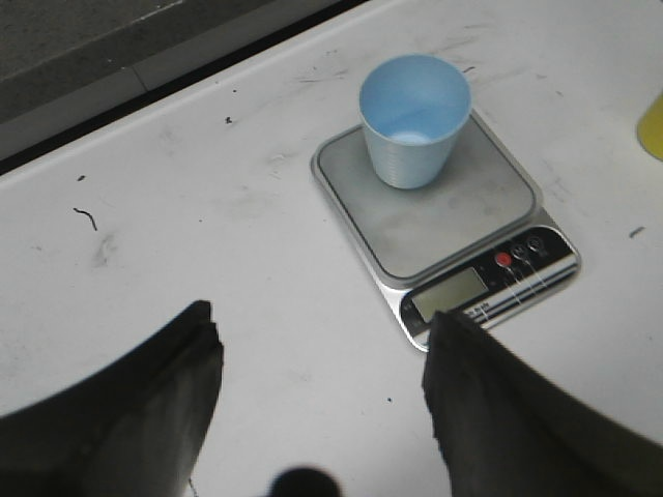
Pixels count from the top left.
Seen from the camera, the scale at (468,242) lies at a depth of 38.2 centimetres.
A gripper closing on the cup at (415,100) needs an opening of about 7.1 centimetres.
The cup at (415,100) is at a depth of 38.1 centimetres.
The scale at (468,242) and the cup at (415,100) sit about 11.4 centimetres from each other.
